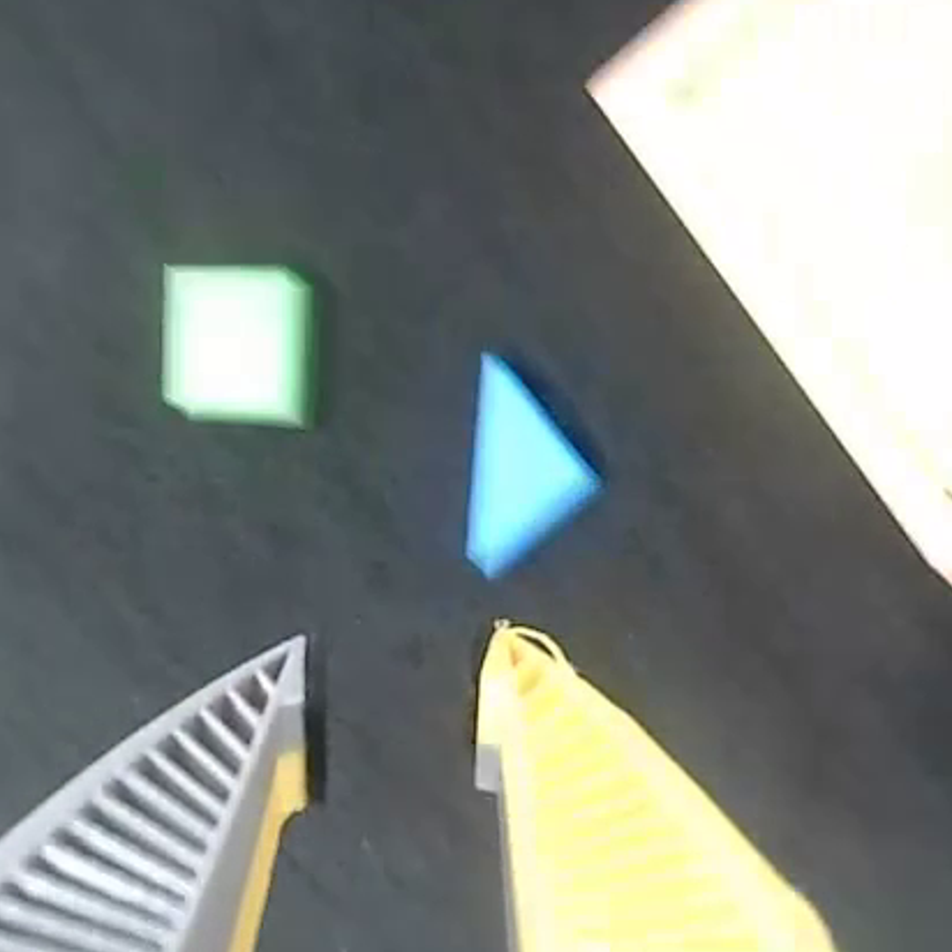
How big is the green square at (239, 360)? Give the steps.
Actual span ≈ 4.1 cm
Edges: (239, 266), (239, 421)
Apparent span = 421 - 266 = 155 px
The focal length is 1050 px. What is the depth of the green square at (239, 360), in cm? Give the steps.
Distance from the camera = focal length × actual span / apparent span = 1050 × 4.1 / 155 = 27.8 cm
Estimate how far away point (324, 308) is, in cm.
27.1
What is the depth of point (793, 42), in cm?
22.0
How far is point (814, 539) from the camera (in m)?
0.221
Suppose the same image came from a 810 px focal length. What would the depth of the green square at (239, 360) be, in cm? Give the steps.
Distance from the camera = focal length × actual span / apparent span = 810 × 4.1 / 155 = 21.4 cm
